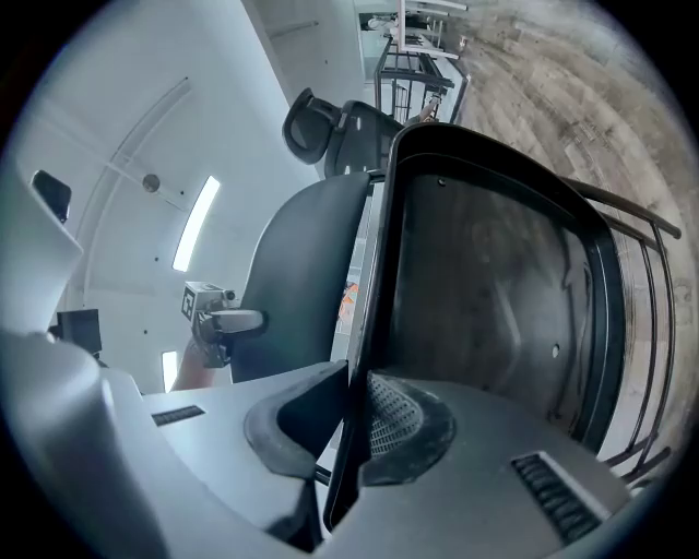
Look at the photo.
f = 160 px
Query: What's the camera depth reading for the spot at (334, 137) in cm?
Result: 46.9
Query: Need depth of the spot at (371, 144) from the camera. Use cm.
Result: 52.2
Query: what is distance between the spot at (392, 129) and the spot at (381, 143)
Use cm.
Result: 12.4
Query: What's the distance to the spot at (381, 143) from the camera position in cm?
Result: 54.0
